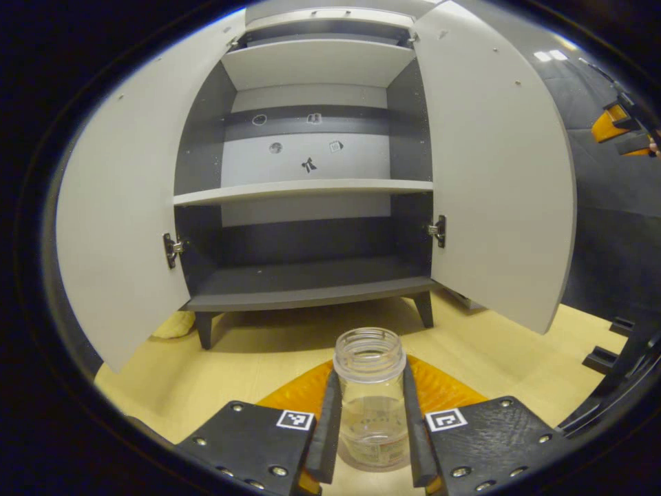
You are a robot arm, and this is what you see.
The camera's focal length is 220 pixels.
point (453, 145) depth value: 29.6 centimetres
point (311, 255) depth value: 62.0 centimetres
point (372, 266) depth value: 50.6 centimetres
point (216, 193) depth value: 32.7 centimetres
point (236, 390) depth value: 27.2 centimetres
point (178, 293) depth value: 30.9 centimetres
